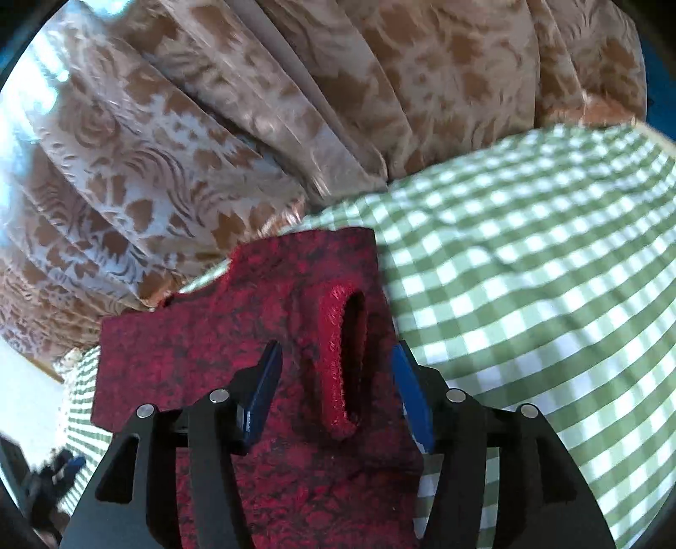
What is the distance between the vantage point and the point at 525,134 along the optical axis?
0.791ft

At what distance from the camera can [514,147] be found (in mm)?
231

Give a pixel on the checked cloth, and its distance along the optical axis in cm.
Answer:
(527, 274), 15.6 cm

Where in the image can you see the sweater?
[202, 338]

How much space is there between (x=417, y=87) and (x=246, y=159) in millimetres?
199

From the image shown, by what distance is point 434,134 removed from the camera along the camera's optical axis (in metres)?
0.26

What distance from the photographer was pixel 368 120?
0.21 meters

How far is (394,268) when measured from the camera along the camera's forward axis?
0.21 metres

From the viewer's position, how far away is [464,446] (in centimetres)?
5.4

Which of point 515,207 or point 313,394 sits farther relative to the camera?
point 515,207

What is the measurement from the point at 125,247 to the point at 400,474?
0.48 meters

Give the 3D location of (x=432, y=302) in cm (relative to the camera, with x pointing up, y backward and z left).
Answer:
(-1.5, -18.5, -7.0)

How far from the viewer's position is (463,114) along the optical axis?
0.806 ft

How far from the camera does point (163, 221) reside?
0.29m

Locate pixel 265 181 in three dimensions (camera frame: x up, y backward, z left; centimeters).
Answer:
(12.1, -29.0, 8.7)

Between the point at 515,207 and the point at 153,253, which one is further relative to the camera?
the point at 153,253

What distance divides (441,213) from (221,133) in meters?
0.23

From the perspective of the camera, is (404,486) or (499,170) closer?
(404,486)

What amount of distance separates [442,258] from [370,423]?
0.437 ft

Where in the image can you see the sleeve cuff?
[338,359]
